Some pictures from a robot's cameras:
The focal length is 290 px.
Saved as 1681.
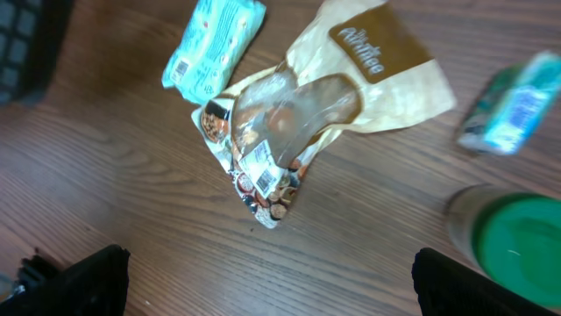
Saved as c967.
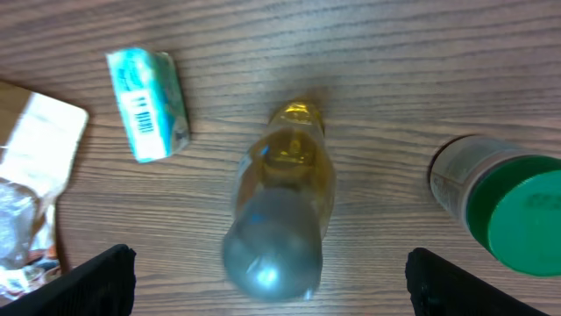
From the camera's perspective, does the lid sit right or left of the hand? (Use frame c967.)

right

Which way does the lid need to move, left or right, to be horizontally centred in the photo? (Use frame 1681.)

left

